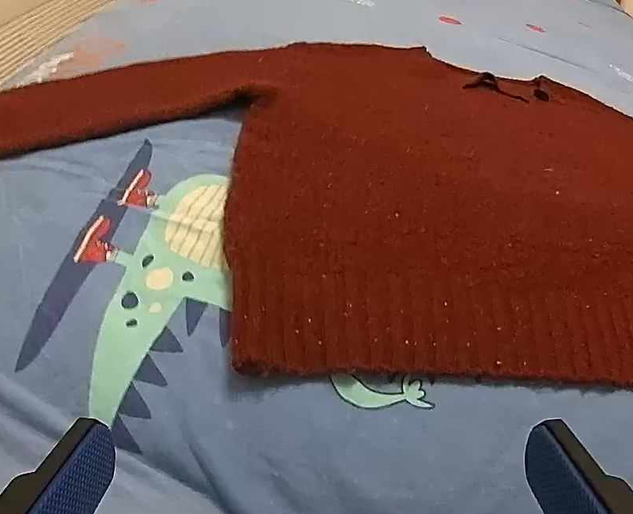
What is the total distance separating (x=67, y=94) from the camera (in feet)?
1.463

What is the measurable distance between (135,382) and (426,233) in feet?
0.705

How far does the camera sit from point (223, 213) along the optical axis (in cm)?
33.3

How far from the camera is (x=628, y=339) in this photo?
28.1 cm

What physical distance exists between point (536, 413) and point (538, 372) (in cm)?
2.6

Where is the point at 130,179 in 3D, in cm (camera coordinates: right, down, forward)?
(-14.4, -6.1, 35.6)

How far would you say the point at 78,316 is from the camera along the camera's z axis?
260 mm

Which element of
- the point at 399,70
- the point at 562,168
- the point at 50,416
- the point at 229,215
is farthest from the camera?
the point at 399,70

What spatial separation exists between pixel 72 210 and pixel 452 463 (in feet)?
0.996

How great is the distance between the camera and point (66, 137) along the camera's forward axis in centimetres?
39.7

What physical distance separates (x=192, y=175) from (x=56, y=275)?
0.430 feet

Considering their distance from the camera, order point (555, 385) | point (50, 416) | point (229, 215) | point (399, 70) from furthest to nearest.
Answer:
point (399, 70) > point (229, 215) > point (555, 385) > point (50, 416)

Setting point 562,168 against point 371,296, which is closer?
point 371,296

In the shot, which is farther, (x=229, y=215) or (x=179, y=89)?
(x=179, y=89)

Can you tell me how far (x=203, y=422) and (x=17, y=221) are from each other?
216 mm

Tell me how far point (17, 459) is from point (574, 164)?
0.494 m

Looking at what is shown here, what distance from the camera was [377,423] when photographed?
25.0 cm

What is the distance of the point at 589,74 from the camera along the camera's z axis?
0.679 m

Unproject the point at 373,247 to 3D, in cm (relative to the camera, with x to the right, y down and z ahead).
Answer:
(3.8, -0.7, 32.4)

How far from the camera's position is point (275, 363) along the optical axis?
0.840ft

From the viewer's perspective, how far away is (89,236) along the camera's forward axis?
1.012 feet

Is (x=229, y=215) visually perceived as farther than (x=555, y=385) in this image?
Yes

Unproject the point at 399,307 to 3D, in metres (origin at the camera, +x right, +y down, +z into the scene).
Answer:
(0.050, 0.030, 0.291)
